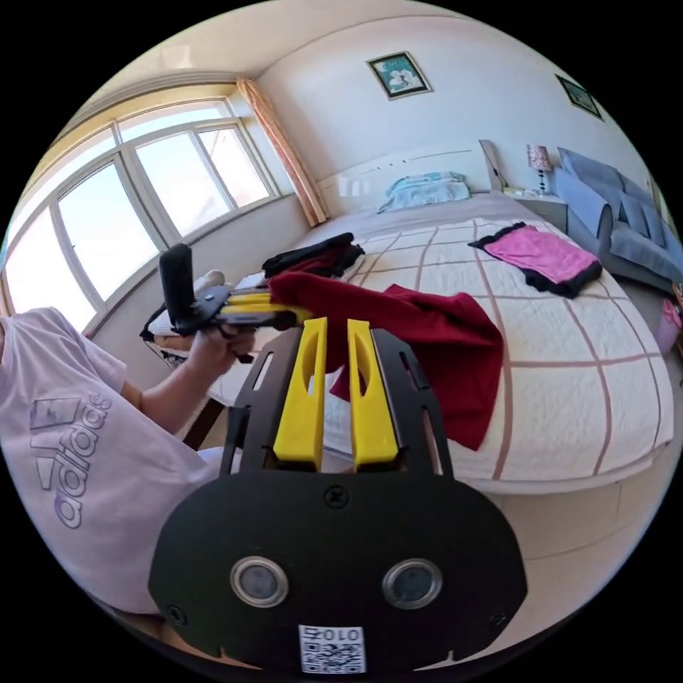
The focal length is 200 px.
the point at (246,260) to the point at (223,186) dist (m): 0.92
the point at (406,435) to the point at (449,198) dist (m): 1.89
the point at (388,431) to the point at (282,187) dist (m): 2.75
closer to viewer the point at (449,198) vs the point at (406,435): point at (406,435)
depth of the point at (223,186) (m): 1.37
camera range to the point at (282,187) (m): 1.88
